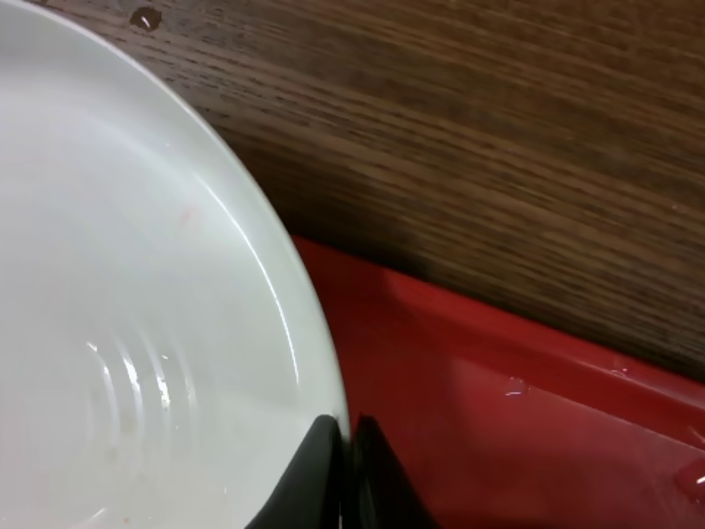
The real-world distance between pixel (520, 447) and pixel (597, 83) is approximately 0.09 m.
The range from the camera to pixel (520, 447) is 0.12 m.
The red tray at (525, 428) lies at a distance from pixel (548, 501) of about 0.02 m.
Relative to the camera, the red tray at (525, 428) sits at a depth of 0.12 m.
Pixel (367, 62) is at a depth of 0.12 m.
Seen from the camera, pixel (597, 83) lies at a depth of 0.11 m.
